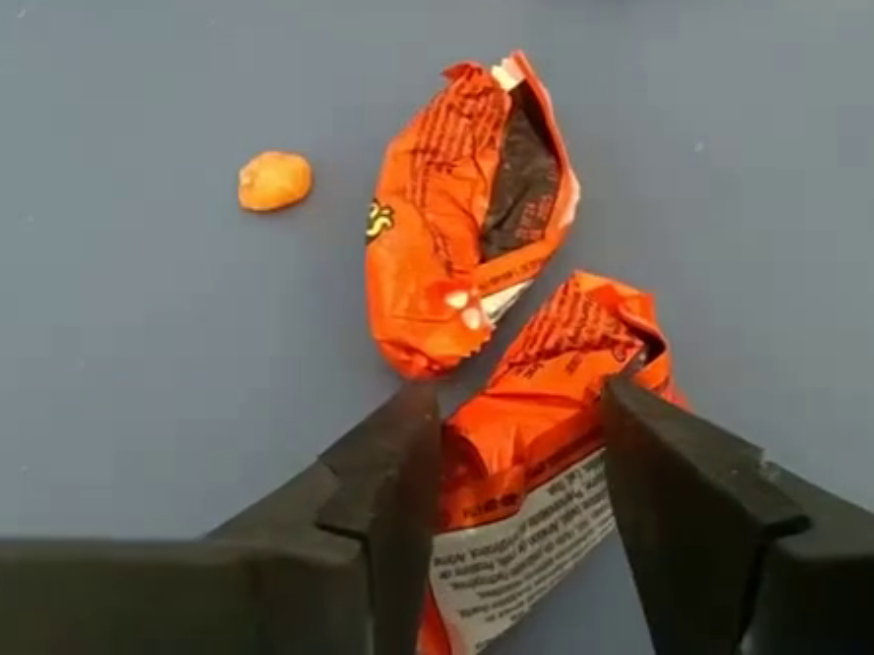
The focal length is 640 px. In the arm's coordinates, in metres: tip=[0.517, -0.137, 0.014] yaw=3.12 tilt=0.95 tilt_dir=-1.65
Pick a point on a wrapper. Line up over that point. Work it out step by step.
Wrapper: at (481, 463)
Where the gripper would land: (522, 418)
Gap right in the picture: about -0.008 m
Gap up in the picture: about -0.011 m
Picture right, in the arm's axes = (cos(yaw), sin(yaw)) = (cos(3.12), sin(3.12)) = (-1.000, 0.022)
Picture up, in the arm's axes = (-sin(yaw), cos(yaw)) = (-0.022, -1.000)
Move = gap right * picture right + gap up * picture up = -0.008 * (-1.000, 0.022) + (-0.011) * (-0.022, -1.000) = (0.008, 0.011) m
Goal = tip + move = (0.517, -0.137) + (0.008, 0.011) = (0.525, -0.126) m
Length of the move = sqrt(0.008^2 + 0.011^2) = 0.014 m
Lined up before the move (within 0.02 m)? 0.014 < 0.02, so yes
